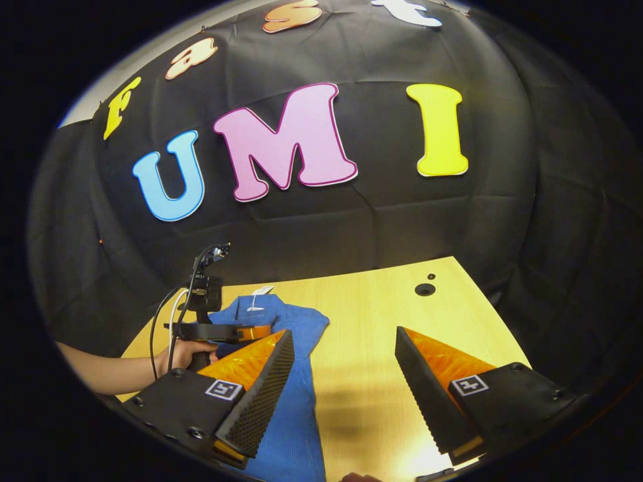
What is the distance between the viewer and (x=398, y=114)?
16.72 inches

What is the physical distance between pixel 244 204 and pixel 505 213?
0.84 meters

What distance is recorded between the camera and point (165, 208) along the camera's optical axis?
0.65 m

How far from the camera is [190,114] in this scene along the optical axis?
47.9 cm

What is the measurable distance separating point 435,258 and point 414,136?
44.4 centimetres

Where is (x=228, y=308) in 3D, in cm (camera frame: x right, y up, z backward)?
(-31.1, -24.7, -62.9)

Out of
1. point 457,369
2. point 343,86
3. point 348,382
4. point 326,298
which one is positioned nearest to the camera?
point 457,369

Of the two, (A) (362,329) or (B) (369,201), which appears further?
(B) (369,201)

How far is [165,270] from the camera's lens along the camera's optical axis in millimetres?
795

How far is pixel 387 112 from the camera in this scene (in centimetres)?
42.7

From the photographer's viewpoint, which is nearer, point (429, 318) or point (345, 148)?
point (429, 318)

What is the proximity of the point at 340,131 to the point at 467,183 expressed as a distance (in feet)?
1.29

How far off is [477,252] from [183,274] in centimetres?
117.1

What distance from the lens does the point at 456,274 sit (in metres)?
0.54

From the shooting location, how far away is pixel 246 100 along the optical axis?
448 millimetres

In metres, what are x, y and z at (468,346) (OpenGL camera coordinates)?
(0.291, -0.241, -0.307)

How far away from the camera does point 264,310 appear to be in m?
0.58

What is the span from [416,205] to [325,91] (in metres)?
0.43

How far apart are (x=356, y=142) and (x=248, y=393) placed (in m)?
0.56

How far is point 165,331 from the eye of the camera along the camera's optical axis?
21.43 inches

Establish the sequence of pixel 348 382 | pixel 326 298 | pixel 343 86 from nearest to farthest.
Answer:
pixel 348 382 → pixel 343 86 → pixel 326 298

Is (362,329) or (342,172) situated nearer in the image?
(362,329)

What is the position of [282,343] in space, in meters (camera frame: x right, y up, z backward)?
(-0.027, -0.076, -0.126)
